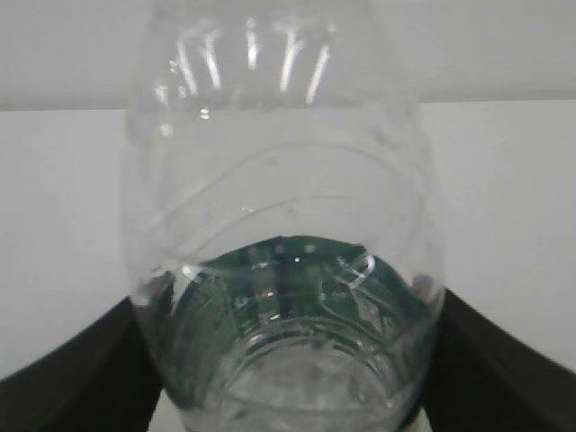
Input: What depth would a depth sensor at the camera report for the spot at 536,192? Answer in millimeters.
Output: 255
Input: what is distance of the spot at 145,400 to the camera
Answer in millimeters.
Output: 101
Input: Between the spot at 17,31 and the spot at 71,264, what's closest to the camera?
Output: spot at 71,264
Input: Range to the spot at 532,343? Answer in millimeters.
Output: 179
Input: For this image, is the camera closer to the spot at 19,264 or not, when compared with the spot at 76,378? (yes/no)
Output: no
